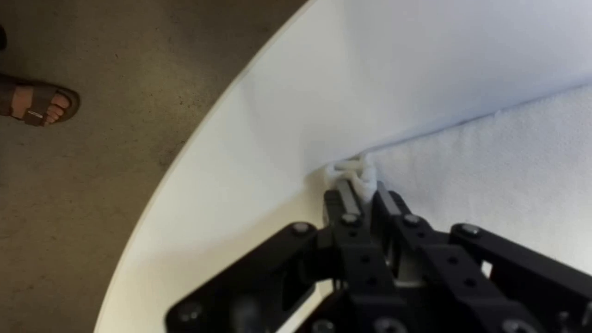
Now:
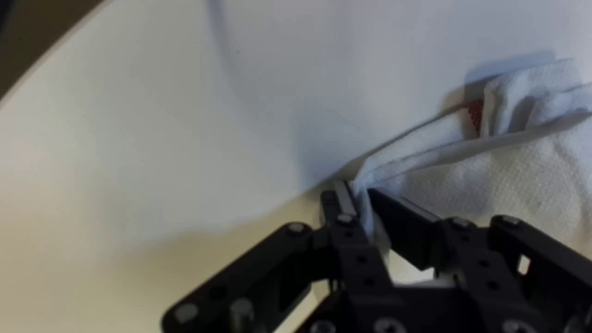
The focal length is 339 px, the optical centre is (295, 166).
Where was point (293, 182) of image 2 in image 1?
[560, 99]
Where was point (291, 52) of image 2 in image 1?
out of view
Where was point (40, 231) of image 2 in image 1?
[312, 140]
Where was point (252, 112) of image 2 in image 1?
[536, 22]
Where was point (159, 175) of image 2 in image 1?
[435, 85]
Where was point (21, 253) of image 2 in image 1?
[288, 162]
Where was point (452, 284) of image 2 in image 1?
on the gripper
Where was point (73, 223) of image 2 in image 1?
[344, 132]
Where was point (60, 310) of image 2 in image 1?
hidden
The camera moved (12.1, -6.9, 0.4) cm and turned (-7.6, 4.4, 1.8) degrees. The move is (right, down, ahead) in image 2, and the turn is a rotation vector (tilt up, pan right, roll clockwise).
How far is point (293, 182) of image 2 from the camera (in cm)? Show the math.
In image 1: (560, 99)
Lens distortion: small
With the camera's turn undone = (560, 99) rotated by (7.6, -4.4, -1.8) degrees = (526, 48)
Disparity in x = 526 - 293 = 233 px
Pixels from centre = 526 - 295 = 231 px
Depth = (focal length * move right - pixels from centre * move ahead) / disparity = (339 * 12.1 - 231 * 0.4) / 233 = (4101.9 - 92.4) / 233 = 4009.5 / 233 = 17.2 cm
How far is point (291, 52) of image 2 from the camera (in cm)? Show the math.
In image 1: out of view, so can't triangulate
Estimated depth ~ 14.9 cm
